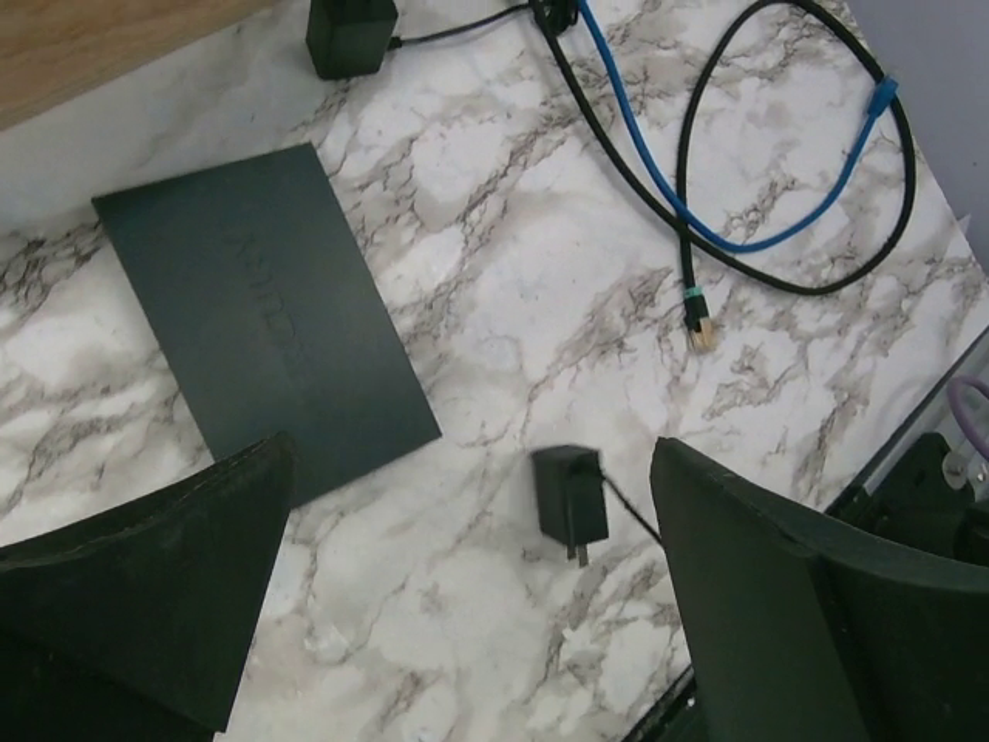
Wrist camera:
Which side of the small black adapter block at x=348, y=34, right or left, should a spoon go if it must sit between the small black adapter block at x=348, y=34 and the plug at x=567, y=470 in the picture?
right
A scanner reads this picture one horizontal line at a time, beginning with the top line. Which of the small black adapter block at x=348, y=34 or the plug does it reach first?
the small black adapter block
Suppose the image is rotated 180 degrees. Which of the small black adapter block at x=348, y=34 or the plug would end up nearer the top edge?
the plug
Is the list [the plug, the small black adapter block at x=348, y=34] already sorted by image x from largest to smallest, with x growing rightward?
yes
